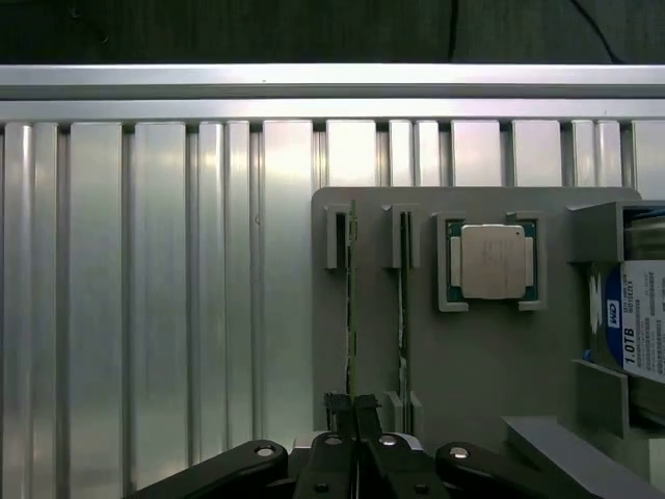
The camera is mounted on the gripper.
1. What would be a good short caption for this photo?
Robot gripper over computer parts
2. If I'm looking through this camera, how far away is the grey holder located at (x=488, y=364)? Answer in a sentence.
I'd say 246 mm.
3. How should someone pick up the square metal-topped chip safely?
Gently, by its edges
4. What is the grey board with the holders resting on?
A ridged silver metal surface
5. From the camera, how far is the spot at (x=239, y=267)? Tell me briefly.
Looks like 253 mm.
